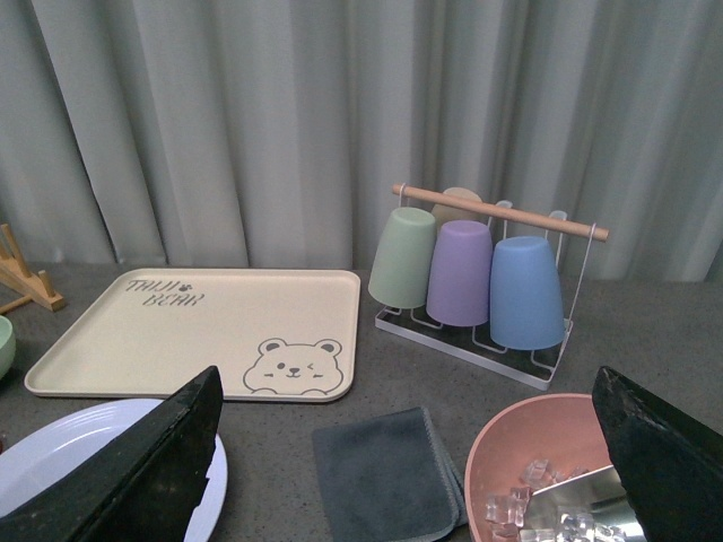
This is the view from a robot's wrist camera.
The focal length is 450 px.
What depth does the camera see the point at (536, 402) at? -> I'd estimate 36.0 cm.
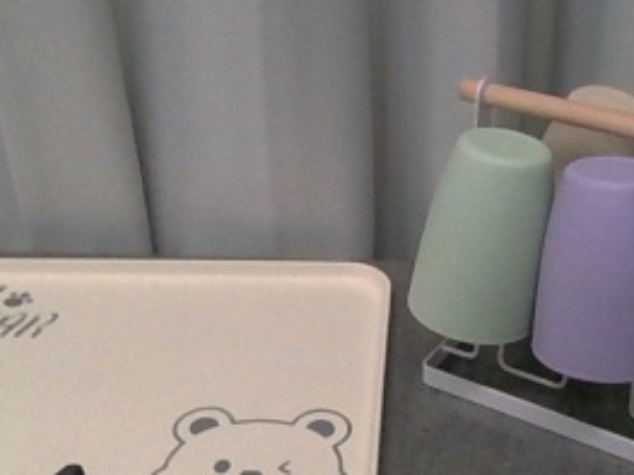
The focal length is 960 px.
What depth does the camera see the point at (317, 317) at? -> I'd estimate 68.3 cm.
